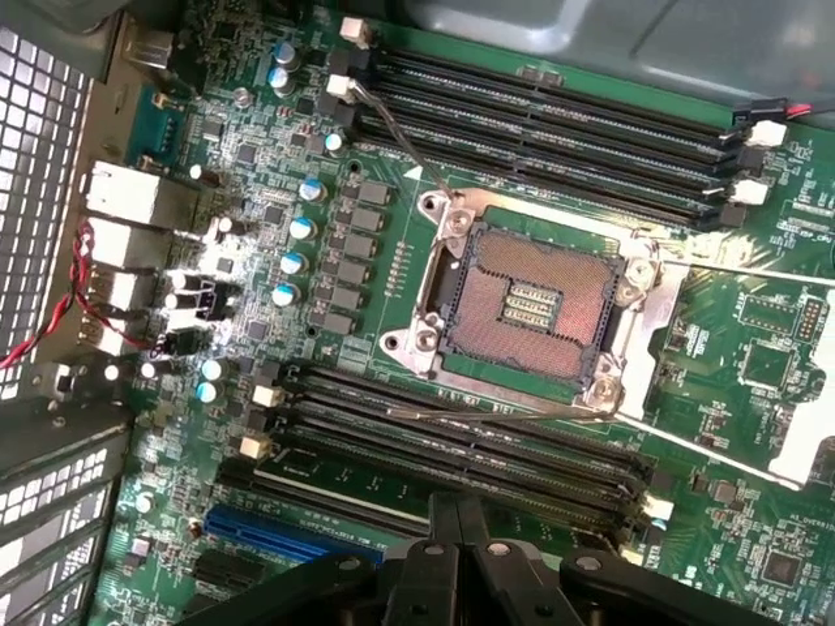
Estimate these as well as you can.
How wide must the gripper open to fit around the CPU socket at (561,313)?

Somewhere near 8.5 centimetres.

Given the CPU socket at (561,313) and the vent grille at (42,90), return the one farther from the camera.

The CPU socket is farther.

